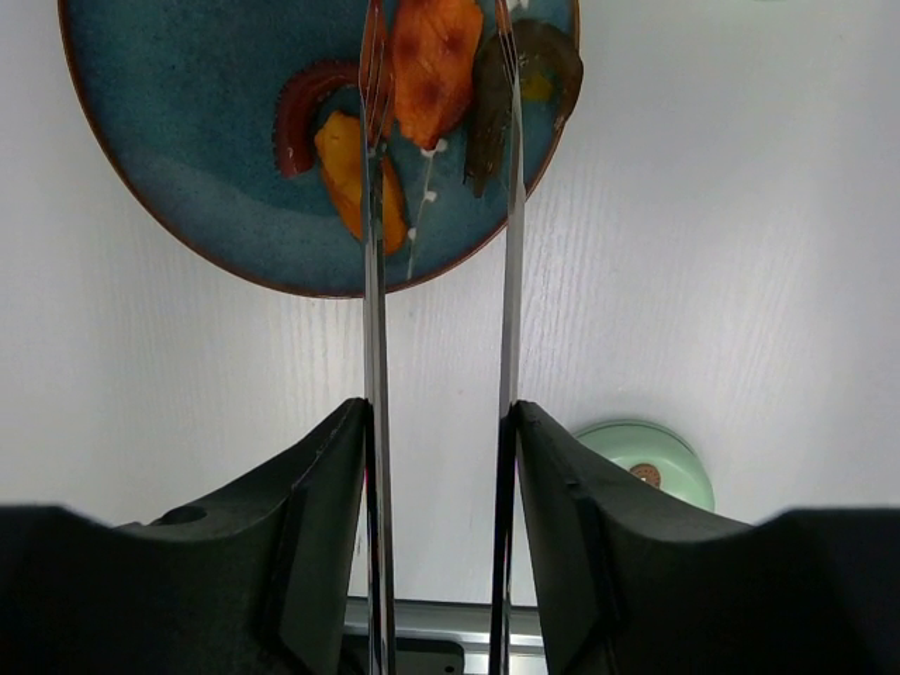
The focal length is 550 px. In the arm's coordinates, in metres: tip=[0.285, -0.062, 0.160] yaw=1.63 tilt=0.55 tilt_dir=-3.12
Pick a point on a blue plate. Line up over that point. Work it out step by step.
Blue plate: pixel (179, 80)
Going straight down, the gripper lands at: (441, 290)
Error right in the picture ≈ -0.118 m
Error up in the picture ≈ 0.098 m
Picture right, in the arm's axes = (cos(yaw), sin(yaw)) = (cos(1.63), sin(1.63)) = (-0.059, 0.998)
Picture up, in the arm's axes = (-sin(yaw), cos(yaw)) = (-0.998, -0.059)
Move = error right · picture right + error up · picture up = -0.118 · (-0.059, 0.998) + 0.098 · (-0.998, -0.059) = (-0.091, -0.124) m
New position = tip + move = (0.285, -0.062) + (-0.091, -0.124) = (0.194, -0.186) m
Length of the move = √((-0.091)² + (-0.124)²) = 0.154 m
Lined up already (within 0.02 m)? 0.154 ≥ 0.02, so no
